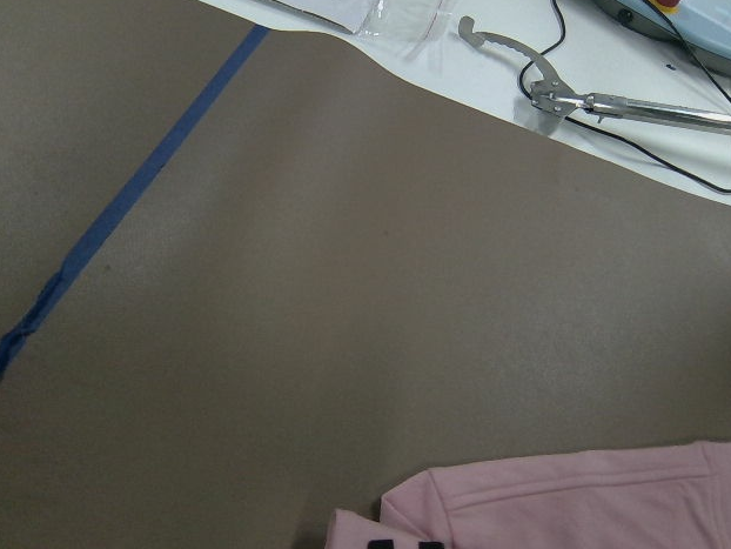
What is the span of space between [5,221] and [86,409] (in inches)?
3.94

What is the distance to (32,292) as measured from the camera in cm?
23.4

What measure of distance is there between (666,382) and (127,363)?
0.25m

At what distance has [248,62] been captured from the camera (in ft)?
1.08

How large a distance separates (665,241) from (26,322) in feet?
1.08

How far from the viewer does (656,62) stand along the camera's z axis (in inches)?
23.10

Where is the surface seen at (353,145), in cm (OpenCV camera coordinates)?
(-0.7, -7.3, 31.0)

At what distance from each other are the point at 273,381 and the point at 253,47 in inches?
8.41

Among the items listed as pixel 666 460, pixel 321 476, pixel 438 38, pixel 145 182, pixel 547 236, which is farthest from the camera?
pixel 438 38

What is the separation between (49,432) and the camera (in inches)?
8.18

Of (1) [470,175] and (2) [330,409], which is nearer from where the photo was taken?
(2) [330,409]

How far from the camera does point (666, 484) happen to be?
0.24 m

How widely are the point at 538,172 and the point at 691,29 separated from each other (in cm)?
39.3

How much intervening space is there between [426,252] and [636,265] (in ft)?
0.40

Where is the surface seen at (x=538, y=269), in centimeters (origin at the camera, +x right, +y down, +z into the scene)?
(9.2, -0.2, 29.0)

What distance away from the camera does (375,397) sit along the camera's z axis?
23.8 centimetres

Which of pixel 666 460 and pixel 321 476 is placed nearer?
pixel 321 476

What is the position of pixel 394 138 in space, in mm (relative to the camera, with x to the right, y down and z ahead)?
(17, -79, 319)

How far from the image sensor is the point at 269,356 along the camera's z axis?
0.24 m

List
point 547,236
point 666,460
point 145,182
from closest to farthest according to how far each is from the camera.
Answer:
point 666,460
point 145,182
point 547,236

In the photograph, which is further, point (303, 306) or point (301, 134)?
point (301, 134)

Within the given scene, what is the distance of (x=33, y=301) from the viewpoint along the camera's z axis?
0.761 feet

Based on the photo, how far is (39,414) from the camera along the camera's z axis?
0.21m
